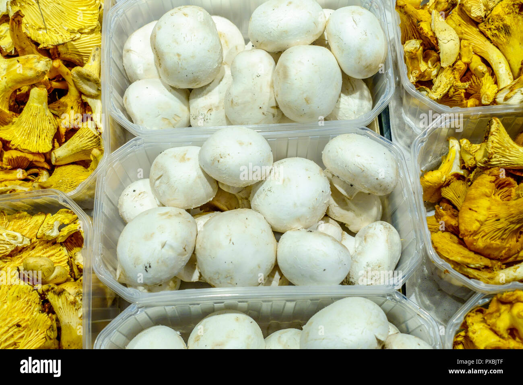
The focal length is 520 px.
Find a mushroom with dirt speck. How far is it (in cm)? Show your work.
Pixel: (156, 245)
Edges: (123, 276), (188, 213)
Span in pixels = sqrt((188 - 123)^2 + (276 - 213)^2) = 91 px
Real span: about 5.1 cm
Depth = focal length * real span / span in pixels = 520 * 5.1 / 91 = 29.1 cm
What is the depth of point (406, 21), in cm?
37.9
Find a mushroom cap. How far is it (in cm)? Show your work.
Pixel: (346, 326)
Edges: (301, 334), (386, 319)
Span in pixels = sqrt((386 - 301)^2 + (334 - 319)^2) = 86 px
Real span: about 4.5 cm
Depth = focal length * real span / span in pixels = 520 * 4.5 / 86 = 27.2 cm
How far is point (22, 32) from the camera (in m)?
0.358
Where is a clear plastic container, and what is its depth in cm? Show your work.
Pixel: (261, 313)
Edges: (99, 334), (423, 311)
Span in pixels = sqrt((423 - 99)^2 + (334 - 311)^2) = 325 px
Real span: about 19.0 cm
Depth = focal length * real span / span in pixels = 520 * 19.0 / 325 = 30.4 cm
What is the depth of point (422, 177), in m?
0.342
